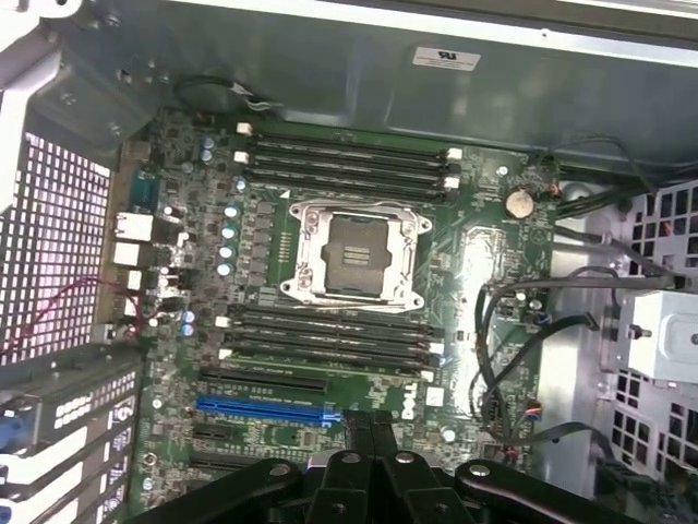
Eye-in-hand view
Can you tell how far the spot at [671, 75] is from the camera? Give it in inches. 7 in
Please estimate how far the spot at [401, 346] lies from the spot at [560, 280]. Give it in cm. 11 cm
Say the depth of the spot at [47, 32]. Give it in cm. 17 cm
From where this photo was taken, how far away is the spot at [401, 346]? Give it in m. 0.31 m
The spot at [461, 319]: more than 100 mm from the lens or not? yes
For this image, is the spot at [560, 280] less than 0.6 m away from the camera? yes
